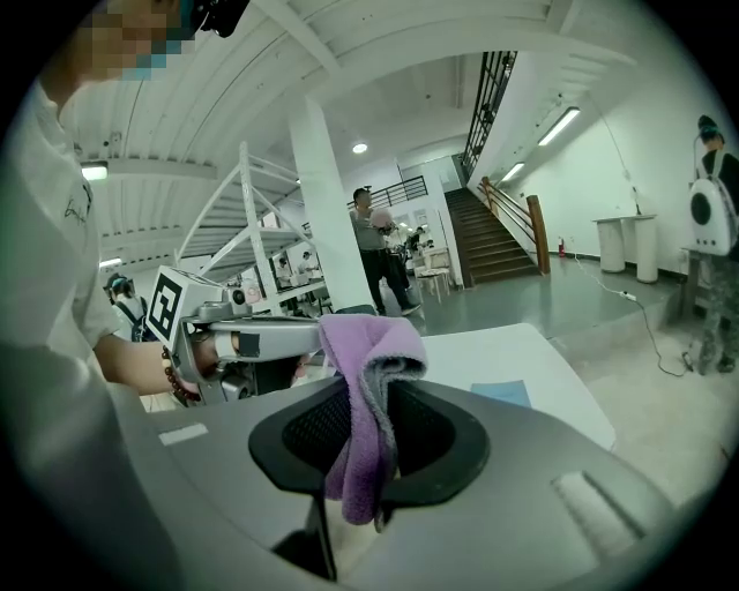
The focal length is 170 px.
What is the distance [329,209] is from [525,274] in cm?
323.3

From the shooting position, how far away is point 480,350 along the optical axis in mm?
597

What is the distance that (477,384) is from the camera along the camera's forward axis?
44.1 centimetres

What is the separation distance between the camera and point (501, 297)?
1974 millimetres

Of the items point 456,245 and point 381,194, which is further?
point 381,194

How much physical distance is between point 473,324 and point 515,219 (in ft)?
9.785

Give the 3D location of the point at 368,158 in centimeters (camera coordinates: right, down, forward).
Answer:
(-11.5, -564.9, 644.5)

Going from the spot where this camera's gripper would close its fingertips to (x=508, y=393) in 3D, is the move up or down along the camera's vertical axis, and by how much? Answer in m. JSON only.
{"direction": "down", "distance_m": 0.230}

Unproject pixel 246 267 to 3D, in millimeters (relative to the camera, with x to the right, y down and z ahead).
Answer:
(-1483, -271, 1799)

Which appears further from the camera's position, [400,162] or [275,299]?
[400,162]

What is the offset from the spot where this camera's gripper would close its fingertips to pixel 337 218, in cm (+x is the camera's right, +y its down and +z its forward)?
(-24.1, -57.6, 110.4)

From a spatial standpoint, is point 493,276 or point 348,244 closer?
point 348,244

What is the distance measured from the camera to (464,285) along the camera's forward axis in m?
2.772

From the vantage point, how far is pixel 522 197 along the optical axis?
3.729 metres

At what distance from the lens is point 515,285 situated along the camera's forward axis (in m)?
2.164

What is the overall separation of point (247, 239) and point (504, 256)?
12.538ft

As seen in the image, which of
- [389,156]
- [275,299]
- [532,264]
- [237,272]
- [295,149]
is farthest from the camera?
[389,156]

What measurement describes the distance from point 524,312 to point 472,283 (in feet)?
4.447

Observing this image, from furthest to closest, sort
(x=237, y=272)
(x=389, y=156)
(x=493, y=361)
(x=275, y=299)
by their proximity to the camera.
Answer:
(x=389, y=156) → (x=237, y=272) → (x=275, y=299) → (x=493, y=361)

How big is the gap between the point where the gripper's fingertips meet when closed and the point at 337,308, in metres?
1.207

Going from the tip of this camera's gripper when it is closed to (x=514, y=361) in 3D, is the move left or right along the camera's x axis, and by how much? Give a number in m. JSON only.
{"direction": "right", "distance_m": 0.489}

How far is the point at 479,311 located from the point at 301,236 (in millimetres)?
2005

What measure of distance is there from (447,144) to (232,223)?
28.607 ft

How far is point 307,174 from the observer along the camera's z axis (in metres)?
1.134

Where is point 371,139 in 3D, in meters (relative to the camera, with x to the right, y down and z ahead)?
(-0.013, -5.541, 5.204)

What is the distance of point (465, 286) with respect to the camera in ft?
9.084

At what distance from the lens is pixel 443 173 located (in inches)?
269.55
